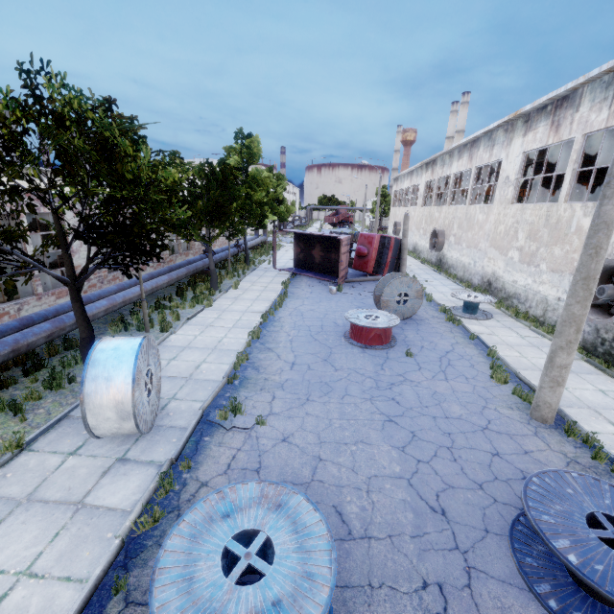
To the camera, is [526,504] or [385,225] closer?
[526,504]

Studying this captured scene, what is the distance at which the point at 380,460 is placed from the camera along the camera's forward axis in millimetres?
6215

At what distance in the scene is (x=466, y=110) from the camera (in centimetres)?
7569

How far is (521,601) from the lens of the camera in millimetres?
4023

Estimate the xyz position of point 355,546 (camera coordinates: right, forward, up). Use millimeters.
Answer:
(726, 4602, -3588)

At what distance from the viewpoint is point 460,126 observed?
252 ft

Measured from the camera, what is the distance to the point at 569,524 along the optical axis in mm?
4125

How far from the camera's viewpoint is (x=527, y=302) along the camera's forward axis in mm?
15188

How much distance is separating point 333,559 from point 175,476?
11.3ft

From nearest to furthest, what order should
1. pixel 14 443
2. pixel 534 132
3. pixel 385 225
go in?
pixel 14 443 < pixel 534 132 < pixel 385 225

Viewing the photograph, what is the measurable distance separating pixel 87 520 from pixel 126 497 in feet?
1.81

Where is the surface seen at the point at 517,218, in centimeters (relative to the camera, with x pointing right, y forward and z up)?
(1123, 1638, 473)

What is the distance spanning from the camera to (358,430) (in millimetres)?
7031

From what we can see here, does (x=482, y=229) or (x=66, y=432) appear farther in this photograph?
(x=482, y=229)

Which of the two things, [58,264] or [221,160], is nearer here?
[221,160]

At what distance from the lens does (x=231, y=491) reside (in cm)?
442

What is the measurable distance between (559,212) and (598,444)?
10815mm

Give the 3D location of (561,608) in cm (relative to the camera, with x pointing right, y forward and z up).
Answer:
(326, 393, -386)

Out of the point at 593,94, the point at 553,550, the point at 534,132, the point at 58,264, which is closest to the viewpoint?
the point at 553,550

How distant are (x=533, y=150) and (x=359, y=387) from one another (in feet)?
52.1

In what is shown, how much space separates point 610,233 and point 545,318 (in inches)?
364

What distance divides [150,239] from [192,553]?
25.3 ft

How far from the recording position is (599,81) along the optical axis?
38.5 ft
